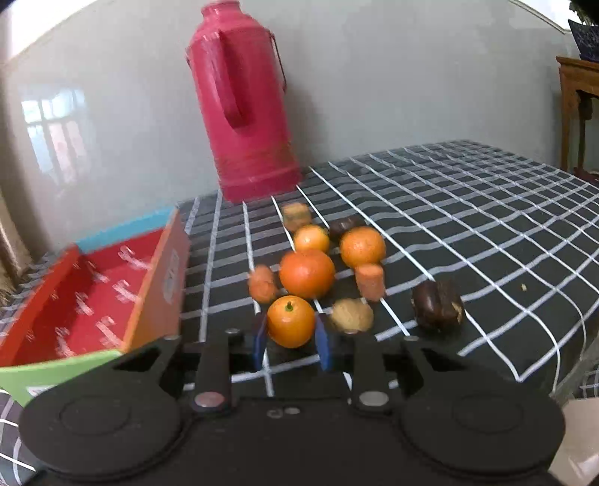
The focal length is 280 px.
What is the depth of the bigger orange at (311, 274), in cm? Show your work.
Physical size: about 4.2 cm
Edge pixels: (279, 274), (335, 274)
Size in the image = 335 - 279 = 56 px
Depth = focal length * physical size / size in the image = 280 * 4.2 / 56 = 21.0 cm
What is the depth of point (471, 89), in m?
0.544
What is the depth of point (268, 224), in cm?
35.0
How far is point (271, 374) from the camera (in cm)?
16.2
